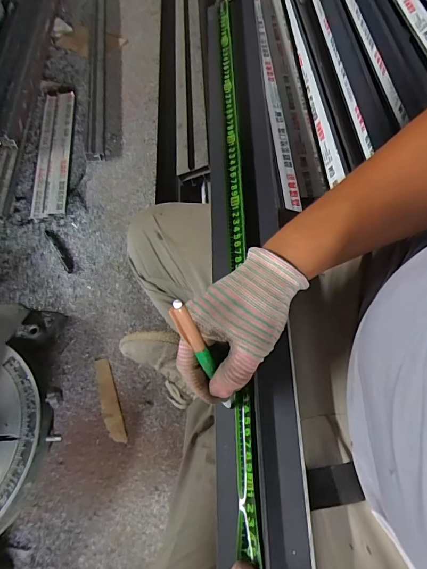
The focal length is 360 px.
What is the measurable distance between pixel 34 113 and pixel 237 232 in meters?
0.966

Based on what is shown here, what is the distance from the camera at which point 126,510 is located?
591 mm

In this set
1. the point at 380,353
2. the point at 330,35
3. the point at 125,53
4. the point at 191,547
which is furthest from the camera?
the point at 125,53

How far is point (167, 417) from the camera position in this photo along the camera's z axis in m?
0.651

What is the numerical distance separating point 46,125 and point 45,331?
0.642 metres

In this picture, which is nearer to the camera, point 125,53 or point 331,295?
point 331,295

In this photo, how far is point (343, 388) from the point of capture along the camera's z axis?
0.346 meters

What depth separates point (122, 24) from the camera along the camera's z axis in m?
1.251

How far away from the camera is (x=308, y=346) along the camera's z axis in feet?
1.231

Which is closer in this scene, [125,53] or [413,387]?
[413,387]

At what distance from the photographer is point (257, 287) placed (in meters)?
0.303

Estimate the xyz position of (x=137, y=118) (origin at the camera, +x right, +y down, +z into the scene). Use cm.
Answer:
(-21.7, -47.2, 102.8)

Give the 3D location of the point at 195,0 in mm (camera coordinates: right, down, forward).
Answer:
(-58, -930, 1184)

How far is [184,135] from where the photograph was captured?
33.85 inches

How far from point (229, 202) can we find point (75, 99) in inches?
34.82

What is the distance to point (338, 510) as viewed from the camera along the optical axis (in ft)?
1.046

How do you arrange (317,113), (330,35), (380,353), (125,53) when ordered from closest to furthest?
1. (380,353)
2. (317,113)
3. (330,35)
4. (125,53)

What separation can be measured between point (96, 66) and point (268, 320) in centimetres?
116.7

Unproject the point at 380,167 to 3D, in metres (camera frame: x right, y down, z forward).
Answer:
(0.141, -0.099, 0.306)

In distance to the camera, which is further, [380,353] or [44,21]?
[44,21]

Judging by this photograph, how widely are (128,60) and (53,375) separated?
3.293ft

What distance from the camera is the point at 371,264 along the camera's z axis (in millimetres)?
371

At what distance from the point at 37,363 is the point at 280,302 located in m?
0.567
